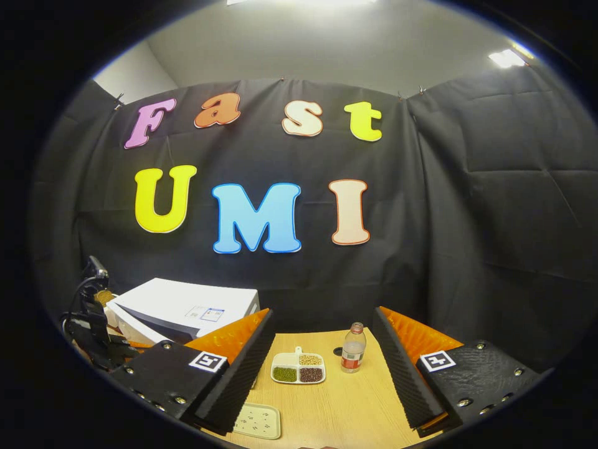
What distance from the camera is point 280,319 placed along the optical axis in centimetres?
75.2

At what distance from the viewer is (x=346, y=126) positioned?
2.667 ft

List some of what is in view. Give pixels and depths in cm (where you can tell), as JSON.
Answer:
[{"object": "bottle", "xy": [353, 347], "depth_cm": 39.1}, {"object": "pale tray", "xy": [258, 421]}]

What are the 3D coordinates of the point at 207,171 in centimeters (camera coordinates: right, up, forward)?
(-38.2, 24.2, 73.5)

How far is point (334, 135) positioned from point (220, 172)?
20.47 inches

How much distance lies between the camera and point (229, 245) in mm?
741

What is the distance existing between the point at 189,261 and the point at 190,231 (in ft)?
0.46

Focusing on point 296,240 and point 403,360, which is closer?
point 403,360

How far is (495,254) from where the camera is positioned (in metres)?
0.42

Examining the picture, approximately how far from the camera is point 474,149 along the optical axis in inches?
19.38

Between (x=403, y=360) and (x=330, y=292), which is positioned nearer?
(x=403, y=360)

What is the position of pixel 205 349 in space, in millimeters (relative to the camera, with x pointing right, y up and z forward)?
(-55, -77, 81)

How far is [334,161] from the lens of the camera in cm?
79.8

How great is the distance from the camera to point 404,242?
30.53 inches

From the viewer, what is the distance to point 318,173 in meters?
0.79

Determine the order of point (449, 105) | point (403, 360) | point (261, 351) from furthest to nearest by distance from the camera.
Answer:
1. point (449, 105)
2. point (261, 351)
3. point (403, 360)

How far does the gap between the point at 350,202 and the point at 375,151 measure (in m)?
0.31

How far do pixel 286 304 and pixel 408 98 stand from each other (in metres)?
1.38
